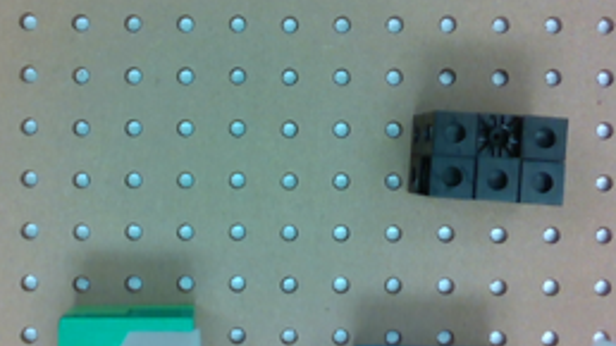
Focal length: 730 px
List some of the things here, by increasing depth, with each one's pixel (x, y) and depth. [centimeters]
black cube block: [497, 177]; 32.1 cm
black cube block: [543, 182]; 32.2 cm
black cube block: [452, 134]; 32.2 cm
black cube block: [447, 175]; 32.3 cm
black cube block: [545, 139]; 32.4 cm
black cube block: [497, 134]; 32.4 cm

